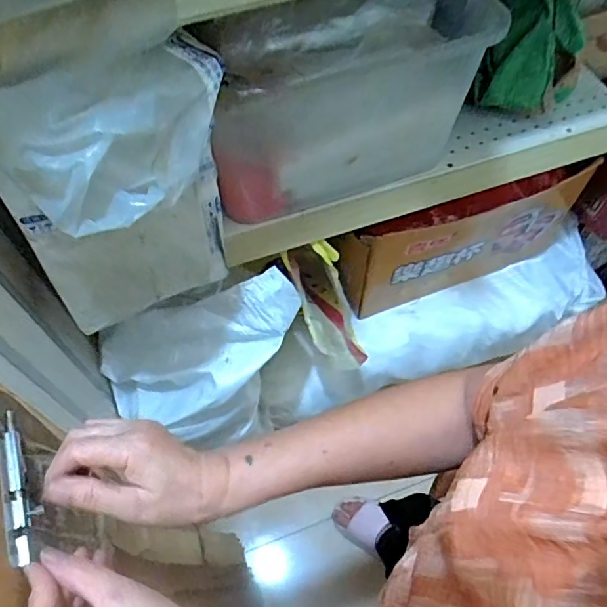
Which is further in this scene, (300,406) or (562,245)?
(562,245)

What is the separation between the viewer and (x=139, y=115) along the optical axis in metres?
0.400

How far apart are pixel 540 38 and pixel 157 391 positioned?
0.751 metres

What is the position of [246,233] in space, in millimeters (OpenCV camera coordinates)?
(-82, -98, 723)

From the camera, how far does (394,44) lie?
2.065 ft

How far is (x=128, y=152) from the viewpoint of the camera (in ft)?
1.399

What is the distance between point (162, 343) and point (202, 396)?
0.381 feet

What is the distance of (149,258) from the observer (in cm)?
56.6

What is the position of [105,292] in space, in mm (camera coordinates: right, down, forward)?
(-229, -13, 577)

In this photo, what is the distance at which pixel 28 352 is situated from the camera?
1.708 ft

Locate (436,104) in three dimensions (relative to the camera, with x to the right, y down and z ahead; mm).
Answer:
(169, -256, 686)

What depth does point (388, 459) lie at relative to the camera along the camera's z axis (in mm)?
394

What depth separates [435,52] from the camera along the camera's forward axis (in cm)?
59.9

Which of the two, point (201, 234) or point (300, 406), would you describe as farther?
point (300, 406)

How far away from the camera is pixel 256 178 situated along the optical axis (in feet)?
2.156

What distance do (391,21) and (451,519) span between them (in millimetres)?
569

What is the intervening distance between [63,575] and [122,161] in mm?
317

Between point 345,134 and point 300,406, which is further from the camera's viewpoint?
point 300,406

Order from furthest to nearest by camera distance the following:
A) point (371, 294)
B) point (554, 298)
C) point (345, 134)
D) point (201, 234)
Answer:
point (554, 298), point (371, 294), point (345, 134), point (201, 234)

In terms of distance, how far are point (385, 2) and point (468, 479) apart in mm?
560

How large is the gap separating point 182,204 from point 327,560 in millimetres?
1038

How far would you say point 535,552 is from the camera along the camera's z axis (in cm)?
26.3

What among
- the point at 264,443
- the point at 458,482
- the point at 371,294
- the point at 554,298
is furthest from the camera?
the point at 554,298
